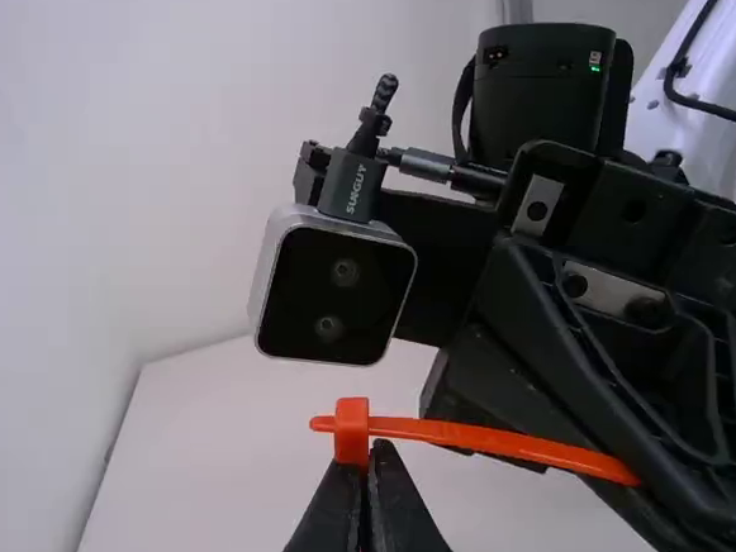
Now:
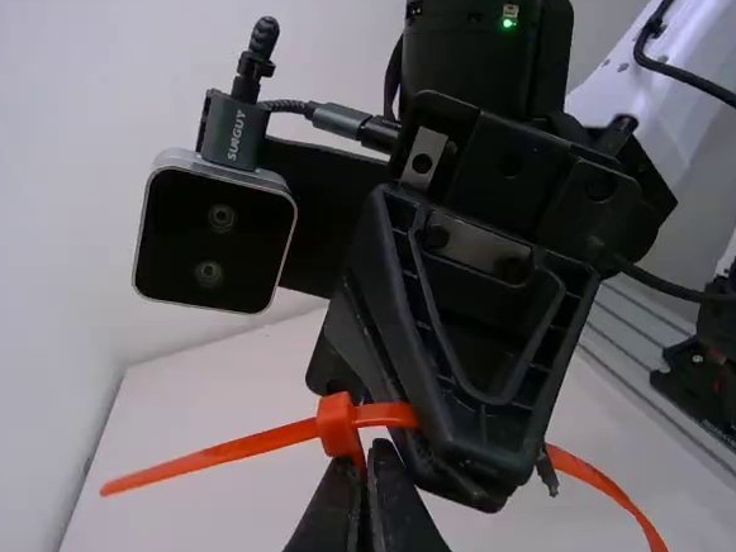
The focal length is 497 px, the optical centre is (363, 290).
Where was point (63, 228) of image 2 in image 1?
[87, 231]
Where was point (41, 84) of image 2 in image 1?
[72, 95]
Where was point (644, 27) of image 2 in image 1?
moved
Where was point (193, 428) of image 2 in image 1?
[208, 424]
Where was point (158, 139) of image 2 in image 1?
[180, 148]
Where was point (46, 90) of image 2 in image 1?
[76, 101]
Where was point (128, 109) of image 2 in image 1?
[152, 119]
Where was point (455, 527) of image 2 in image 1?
[458, 519]
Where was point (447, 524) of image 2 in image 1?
[451, 517]
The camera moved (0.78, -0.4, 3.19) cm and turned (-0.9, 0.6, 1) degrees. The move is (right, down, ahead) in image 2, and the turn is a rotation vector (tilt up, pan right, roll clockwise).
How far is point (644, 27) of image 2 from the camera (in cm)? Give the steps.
In image 1: it moved, so can't triangulate
Depth by eye ≈ 26.5 cm
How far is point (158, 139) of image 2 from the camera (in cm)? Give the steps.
In image 1: (180, 148)
Lens distortion: small
With the camera's turn undone = (180, 148) rotated by (0.9, -0.6, -1) degrees = (171, 142)
Parallax in x = 171 − 158 = 13 px
Pixels from centre = 171 − 363 = -192 px
Depth = (focal length × move right − pixels from centre × move ahead) ÷ parallax = (497 × 0.78 − (-192) × 3.19) ÷ 13 = (387.66 − (-612.48)) ÷ 13 = 1000.14 ÷ 13 = 76.9 cm
